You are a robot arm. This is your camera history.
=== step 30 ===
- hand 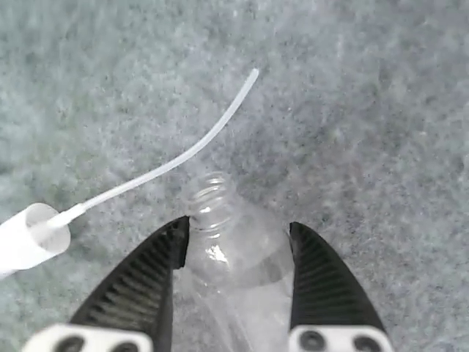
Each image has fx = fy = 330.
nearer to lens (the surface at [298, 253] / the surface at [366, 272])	the surface at [298, 253]
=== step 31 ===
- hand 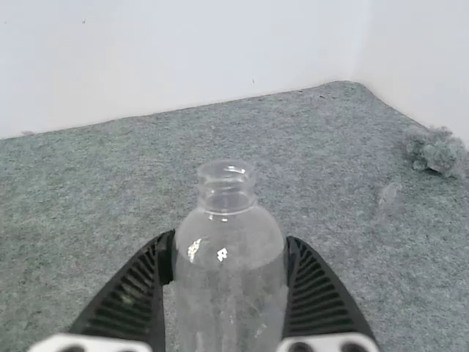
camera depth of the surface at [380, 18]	47 centimeters
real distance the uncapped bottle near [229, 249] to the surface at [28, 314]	21 centimeters
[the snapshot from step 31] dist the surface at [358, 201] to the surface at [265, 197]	9 centimeters
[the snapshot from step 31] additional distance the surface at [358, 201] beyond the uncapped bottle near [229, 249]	21 centimeters
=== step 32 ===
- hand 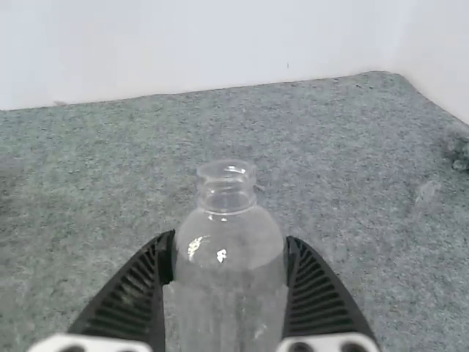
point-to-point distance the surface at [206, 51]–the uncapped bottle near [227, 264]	37 centimeters
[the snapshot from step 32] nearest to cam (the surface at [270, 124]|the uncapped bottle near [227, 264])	the uncapped bottle near [227, 264]
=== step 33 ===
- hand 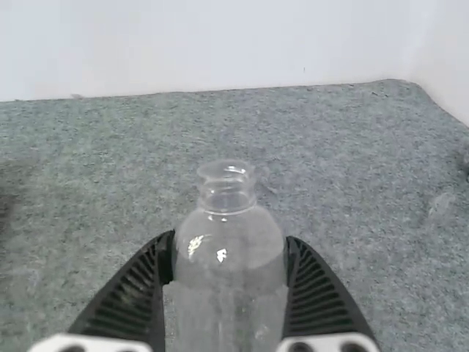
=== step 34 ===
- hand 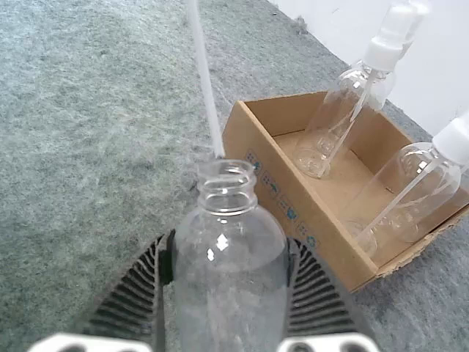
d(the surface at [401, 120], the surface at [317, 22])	23 centimeters
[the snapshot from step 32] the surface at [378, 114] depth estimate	41 centimeters
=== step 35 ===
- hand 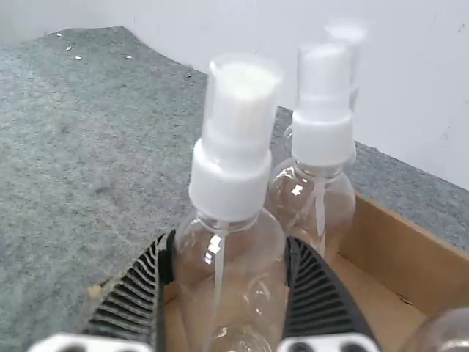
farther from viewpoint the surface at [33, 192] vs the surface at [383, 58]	the surface at [383, 58]
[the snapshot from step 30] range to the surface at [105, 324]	8 centimeters
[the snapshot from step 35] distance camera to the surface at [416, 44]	33 centimeters
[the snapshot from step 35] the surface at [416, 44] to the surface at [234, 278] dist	32 centimeters
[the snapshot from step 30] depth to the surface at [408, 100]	14 centimeters
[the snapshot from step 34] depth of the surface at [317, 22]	57 centimeters
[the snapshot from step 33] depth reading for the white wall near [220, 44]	42 centimeters
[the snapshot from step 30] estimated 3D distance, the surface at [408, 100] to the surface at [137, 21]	12 centimeters
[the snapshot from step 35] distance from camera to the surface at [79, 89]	45 centimeters
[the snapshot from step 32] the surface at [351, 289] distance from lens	24 centimeters
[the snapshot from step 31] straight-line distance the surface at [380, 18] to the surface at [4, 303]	54 centimeters
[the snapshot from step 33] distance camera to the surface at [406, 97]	46 centimeters
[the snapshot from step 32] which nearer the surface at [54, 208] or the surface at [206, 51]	the surface at [54, 208]
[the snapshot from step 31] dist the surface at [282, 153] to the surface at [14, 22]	34 centimeters
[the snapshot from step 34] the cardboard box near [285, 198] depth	23 centimeters
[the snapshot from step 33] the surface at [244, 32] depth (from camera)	42 centimeters
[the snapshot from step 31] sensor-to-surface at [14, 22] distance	37 centimeters
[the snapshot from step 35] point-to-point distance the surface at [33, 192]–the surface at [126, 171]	8 centimeters
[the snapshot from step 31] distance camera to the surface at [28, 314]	24 centimeters
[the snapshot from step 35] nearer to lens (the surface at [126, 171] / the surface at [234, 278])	the surface at [234, 278]
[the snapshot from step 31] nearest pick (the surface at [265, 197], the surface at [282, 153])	the surface at [265, 197]
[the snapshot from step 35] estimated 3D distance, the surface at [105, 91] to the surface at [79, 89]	3 centimeters
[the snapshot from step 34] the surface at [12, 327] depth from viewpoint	16 centimeters
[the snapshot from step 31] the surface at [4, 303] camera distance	25 centimeters
